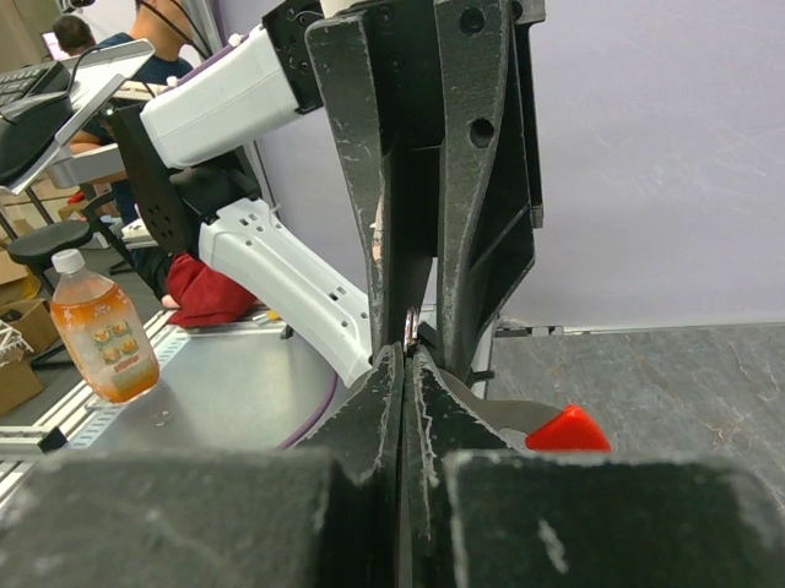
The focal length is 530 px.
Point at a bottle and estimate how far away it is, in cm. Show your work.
Position in the image: (97, 321)
Edges: (61, 251), (134, 396)
Size in pixels = √((134 − 61)² + (396 − 251)²) = 162 px
True size ≈ 20.0 cm
Depth = focal length × true size / size in pixels = 530 × 20.0 / 162 = 65.4 cm
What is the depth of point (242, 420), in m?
0.62
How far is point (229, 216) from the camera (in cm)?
45.0
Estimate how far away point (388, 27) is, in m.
0.17
